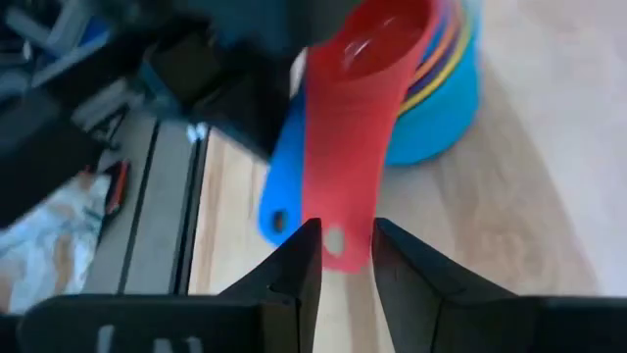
How far away from the viewer does the stacked cups at (436, 82) sit?
A. 0.258 m
B. 0.133 m
-> B.
Is the surface at (282, 76) in front of the red handle at (348, 167), as seen from the camera?
A. Yes
B. No
-> B.
Distance of the surface at (228, 241) from the lens?
A. 0.081 m
B. 0.221 m
C. 0.134 m
-> B.
whats closer to the camera the surface at (44, 268) or the surface at (547, 83)
A. the surface at (44, 268)
B. the surface at (547, 83)
-> B.
Tell me which of the surface at (307, 189) and the surface at (516, 101) is more distant from the lens.
A. the surface at (307, 189)
B. the surface at (516, 101)
-> B.
